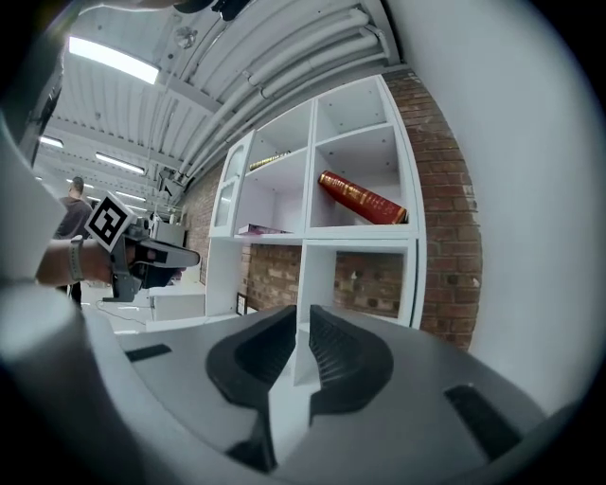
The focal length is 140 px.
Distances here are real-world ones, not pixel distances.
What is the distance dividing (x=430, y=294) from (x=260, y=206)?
891 mm

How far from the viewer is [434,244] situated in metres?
0.44

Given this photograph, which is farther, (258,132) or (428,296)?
(258,132)

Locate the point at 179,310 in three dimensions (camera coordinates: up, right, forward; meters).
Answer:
(-0.644, -1.087, 0.950)

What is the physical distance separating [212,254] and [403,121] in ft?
4.40

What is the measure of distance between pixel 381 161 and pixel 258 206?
2.050 feet

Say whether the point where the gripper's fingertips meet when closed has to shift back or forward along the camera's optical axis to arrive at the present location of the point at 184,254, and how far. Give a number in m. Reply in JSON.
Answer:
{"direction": "forward", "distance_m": 0.093}

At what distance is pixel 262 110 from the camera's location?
108.9 cm

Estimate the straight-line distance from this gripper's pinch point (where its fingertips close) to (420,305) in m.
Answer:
0.28

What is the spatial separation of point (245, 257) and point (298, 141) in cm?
89.2

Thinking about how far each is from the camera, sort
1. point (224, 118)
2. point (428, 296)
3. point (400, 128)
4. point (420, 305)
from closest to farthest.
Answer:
point (420, 305), point (400, 128), point (428, 296), point (224, 118)

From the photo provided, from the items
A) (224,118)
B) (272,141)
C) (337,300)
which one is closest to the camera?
(337,300)

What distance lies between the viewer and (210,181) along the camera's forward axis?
191.7 cm

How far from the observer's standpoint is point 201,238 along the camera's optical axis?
1.73 meters

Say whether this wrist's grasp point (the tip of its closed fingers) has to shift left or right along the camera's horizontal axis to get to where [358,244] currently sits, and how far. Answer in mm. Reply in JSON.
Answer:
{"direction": "right", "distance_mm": 140}

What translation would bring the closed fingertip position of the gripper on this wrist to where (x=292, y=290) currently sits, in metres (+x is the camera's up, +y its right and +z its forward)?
(-0.242, -0.052, 0.662)

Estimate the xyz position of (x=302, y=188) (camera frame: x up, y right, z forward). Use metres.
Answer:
(0.269, 0.000, 0.756)

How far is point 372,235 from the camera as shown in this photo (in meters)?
0.31

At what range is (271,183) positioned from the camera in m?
0.73

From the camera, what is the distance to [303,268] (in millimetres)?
395

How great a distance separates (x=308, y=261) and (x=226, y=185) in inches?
27.08

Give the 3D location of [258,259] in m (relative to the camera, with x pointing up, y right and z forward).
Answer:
(-0.150, -0.303, 0.964)

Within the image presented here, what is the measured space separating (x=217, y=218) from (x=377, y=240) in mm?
819

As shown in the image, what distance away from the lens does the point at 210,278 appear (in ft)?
2.55

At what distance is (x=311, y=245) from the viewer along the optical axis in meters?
0.40

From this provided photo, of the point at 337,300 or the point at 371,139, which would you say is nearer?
the point at 371,139

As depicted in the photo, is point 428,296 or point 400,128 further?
point 428,296
